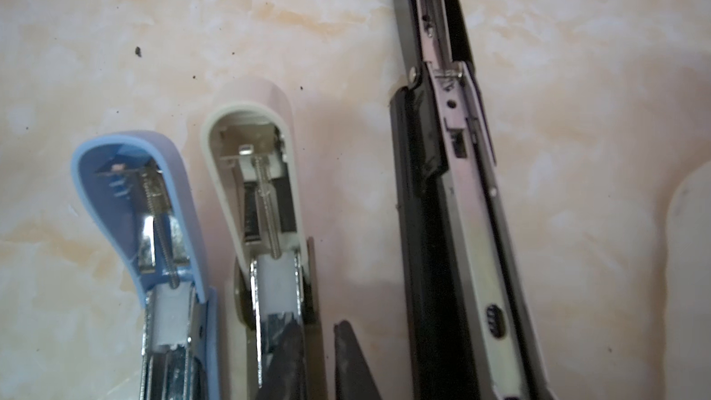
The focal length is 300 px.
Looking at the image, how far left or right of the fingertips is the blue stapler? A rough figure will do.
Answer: left: 5cm
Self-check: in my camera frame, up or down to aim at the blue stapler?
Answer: up
